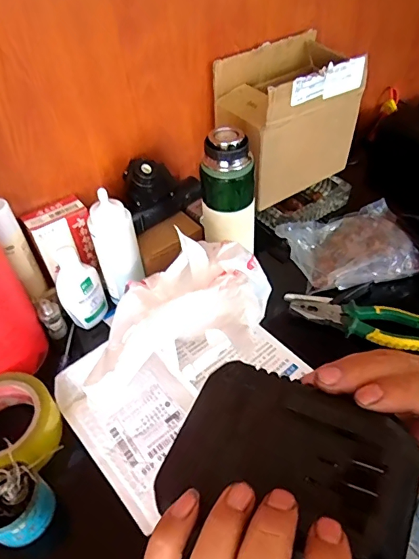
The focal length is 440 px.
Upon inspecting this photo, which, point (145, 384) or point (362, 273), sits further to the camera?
point (362, 273)

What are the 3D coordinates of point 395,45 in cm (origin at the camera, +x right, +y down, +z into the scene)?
(35.8, -44.9, 83.8)

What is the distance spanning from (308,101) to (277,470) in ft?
1.616

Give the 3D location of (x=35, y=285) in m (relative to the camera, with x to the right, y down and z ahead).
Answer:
(-0.219, 0.008, 0.577)

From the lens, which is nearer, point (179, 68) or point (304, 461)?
point (304, 461)

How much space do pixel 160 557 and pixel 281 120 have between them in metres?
0.510

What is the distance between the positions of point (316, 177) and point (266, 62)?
0.620 ft

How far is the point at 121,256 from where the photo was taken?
55.3 centimetres

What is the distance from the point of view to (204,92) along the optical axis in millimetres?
609

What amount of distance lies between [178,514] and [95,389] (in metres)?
0.242

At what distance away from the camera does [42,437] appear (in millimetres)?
461

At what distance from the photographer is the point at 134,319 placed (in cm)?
48.9

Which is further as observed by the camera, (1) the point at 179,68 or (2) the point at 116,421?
(1) the point at 179,68

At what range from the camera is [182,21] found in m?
0.540

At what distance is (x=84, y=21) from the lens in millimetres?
486

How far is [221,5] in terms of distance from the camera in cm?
56.2

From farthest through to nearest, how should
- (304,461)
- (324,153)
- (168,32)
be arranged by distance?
(324,153), (168,32), (304,461)

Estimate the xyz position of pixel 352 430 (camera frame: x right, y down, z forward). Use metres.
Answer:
(0.070, 0.074, 0.213)

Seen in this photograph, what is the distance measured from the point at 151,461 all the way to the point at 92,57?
442 millimetres

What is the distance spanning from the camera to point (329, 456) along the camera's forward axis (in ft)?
0.706

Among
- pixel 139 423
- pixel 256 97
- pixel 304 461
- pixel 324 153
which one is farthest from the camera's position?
pixel 324 153

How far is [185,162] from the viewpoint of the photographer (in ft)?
2.133

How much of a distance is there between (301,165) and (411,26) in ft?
1.307
